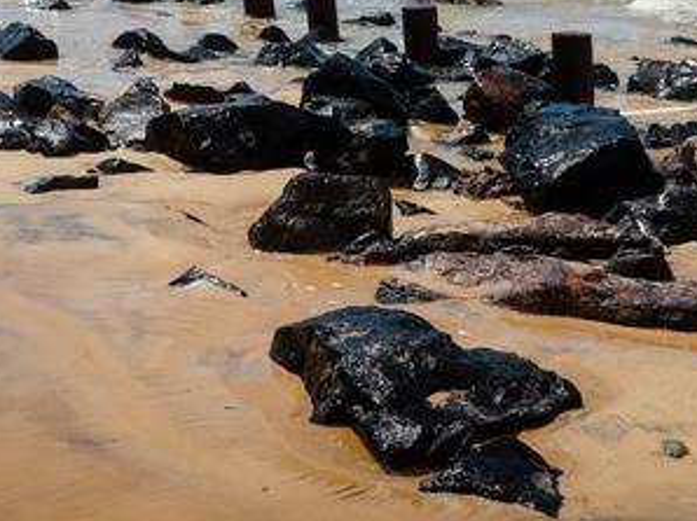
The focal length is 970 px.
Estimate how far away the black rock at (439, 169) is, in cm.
645.3
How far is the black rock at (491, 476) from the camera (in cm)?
258.4
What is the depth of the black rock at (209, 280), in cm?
408.6
